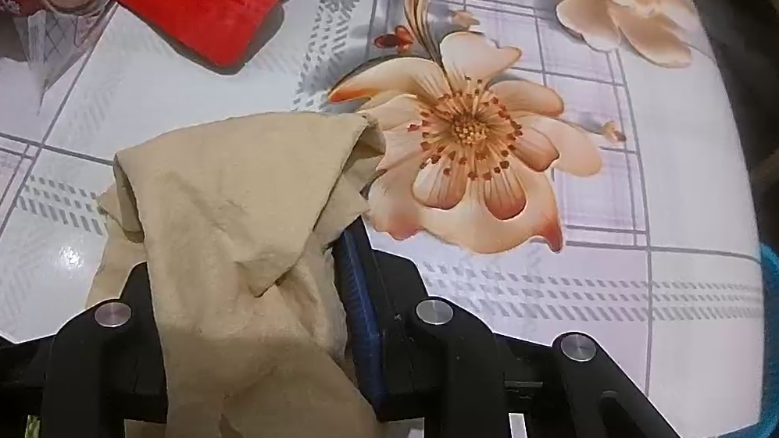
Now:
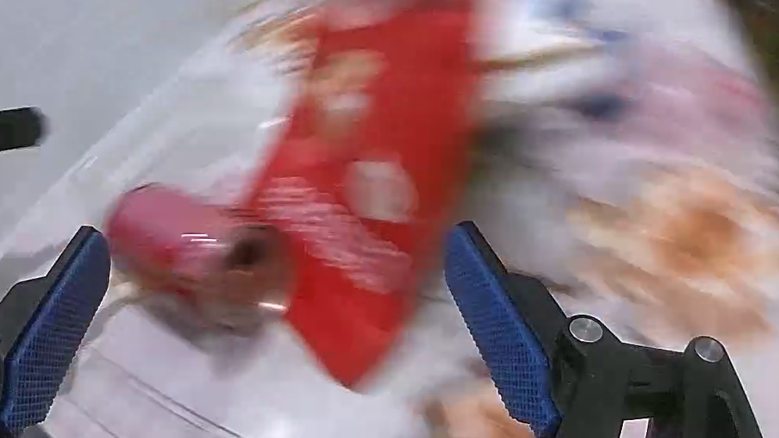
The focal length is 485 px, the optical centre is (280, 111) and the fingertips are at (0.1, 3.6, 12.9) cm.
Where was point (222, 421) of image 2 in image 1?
[47, 139]
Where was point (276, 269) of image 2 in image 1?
out of view
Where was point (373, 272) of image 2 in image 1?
out of view
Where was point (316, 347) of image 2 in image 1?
[166, 24]
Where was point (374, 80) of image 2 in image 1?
out of view
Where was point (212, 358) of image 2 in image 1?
[38, 66]
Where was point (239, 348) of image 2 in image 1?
[71, 44]
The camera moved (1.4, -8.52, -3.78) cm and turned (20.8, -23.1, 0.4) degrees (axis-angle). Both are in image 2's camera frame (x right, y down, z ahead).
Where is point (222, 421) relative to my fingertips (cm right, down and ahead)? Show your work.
Same point in image 1: (47, 139)
Lens distortion: too large to triangulate
Estimated depth: about 21.0 cm
Right of the camera: about -3.0 cm
Down from the camera: about 15.9 cm
From the fingertips = (right, down, depth) - fingertips = (-3.0, 15.9, 21.0) - (0.1, 3.6, 12.9) = (-3.1, 12.3, 8.1) cm
Is that point where the fingertips would close? no
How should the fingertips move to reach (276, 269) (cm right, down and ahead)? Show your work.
Same point in image 1: out of view, so can't triangulate
Estimated depth: about 22.8 cm
Right of the camera: about -0.2 cm
Down from the camera: about 7.7 cm
From the fingertips = (right, down, depth) - fingertips = (-0.2, 7.7, 22.8) - (0.1, 3.6, 12.9) = (-0.3, 4.1, 9.9) cm
Is that point where the fingertips would close? no
